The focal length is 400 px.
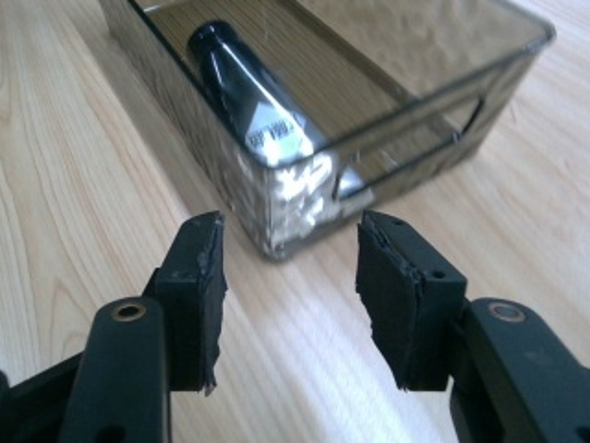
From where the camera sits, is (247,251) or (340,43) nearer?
(247,251)

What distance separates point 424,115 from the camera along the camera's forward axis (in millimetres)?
168

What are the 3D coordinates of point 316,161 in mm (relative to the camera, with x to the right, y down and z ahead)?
(7, -22, 147)

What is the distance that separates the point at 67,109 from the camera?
26.1cm

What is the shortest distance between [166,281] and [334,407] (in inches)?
4.91

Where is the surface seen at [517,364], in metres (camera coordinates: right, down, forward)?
(0.031, 0.020, 0.059)

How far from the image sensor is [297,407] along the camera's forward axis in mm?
168

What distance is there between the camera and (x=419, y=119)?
0.168 metres

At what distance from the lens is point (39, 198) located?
0.723 feet

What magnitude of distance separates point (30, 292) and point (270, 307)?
0.122 meters

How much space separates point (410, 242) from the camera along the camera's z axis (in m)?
0.089

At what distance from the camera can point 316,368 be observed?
0.177 meters

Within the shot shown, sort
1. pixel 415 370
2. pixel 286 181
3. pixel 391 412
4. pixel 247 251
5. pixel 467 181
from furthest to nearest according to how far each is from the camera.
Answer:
1. pixel 467 181
2. pixel 247 251
3. pixel 391 412
4. pixel 286 181
5. pixel 415 370

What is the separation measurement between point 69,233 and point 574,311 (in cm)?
25.5

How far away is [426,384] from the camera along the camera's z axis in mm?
81

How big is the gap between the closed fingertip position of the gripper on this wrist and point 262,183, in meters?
0.045

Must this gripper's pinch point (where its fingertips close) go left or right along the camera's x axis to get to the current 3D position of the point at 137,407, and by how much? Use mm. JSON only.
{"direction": "left", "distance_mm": 18}

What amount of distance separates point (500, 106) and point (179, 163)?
176 mm

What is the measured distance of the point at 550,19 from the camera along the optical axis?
1.075 ft

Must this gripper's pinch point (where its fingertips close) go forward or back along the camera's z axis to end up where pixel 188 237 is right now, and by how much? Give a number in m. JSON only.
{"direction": "back", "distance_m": 0.024}

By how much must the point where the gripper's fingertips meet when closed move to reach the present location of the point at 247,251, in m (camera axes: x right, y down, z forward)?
(-0.023, 0.007, 0.094)

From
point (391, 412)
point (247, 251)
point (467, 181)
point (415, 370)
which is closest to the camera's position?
point (415, 370)

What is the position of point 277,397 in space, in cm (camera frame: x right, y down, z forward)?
(-0.8, 7.5, 16.9)

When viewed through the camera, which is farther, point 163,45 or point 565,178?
point 565,178

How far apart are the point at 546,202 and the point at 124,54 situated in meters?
0.298

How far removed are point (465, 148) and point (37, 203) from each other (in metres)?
0.245

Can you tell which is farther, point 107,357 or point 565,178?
point 565,178
